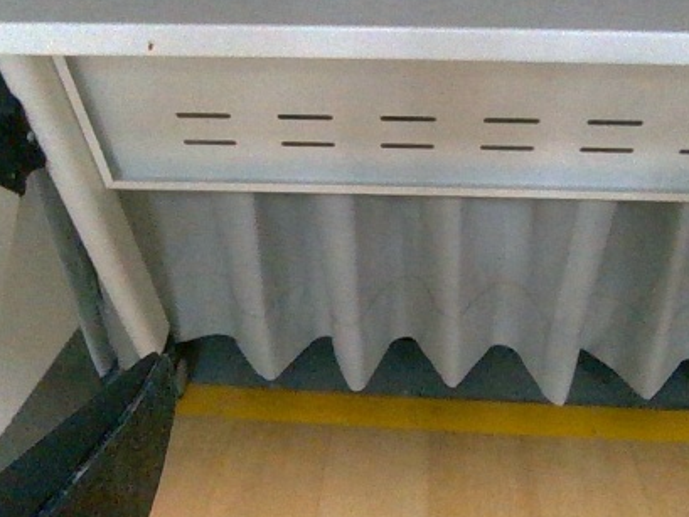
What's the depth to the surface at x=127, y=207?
71.7 centimeters
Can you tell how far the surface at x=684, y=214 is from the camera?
65.8 centimeters
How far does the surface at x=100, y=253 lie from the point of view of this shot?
63.6 centimeters
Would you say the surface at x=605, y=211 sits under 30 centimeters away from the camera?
no
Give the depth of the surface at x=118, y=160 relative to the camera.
63.6 centimeters
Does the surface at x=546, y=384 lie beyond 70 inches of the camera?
no
